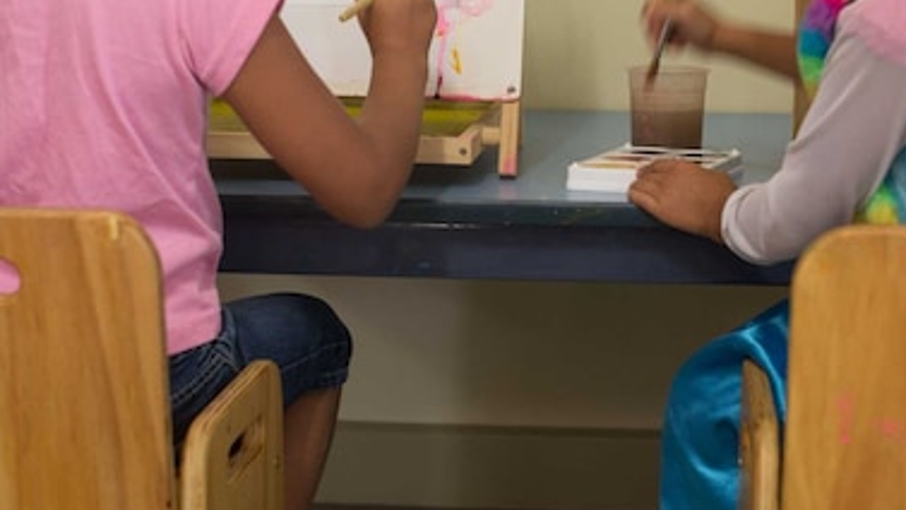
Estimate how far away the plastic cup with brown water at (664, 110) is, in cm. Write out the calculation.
Endpoints: (673, 60), (673, 150)
Physical size ≈ 9.7 cm
Size in pixels = 150 − 60 = 90 px
Focal length ≈ 1910 px
Depth = focal length × physical size / size in pixels = 1910 × 9.7 / 90 = 205.9 cm
